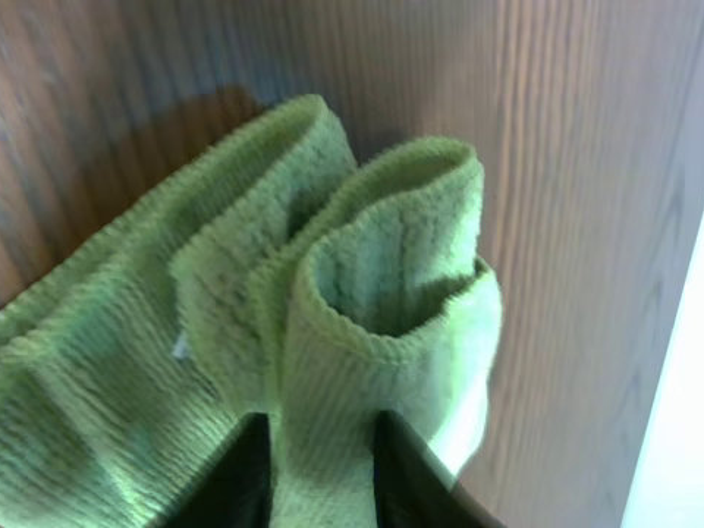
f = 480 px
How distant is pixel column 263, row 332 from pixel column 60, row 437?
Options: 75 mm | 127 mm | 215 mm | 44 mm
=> 44 mm
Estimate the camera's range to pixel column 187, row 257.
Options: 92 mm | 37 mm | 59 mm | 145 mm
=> 92 mm
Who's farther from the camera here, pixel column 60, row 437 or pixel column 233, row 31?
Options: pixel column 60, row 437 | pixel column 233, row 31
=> pixel column 233, row 31
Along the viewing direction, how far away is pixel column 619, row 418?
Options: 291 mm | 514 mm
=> 514 mm
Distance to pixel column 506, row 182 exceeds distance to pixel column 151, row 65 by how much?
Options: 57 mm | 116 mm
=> 116 mm
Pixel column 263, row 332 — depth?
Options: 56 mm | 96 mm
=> 96 mm
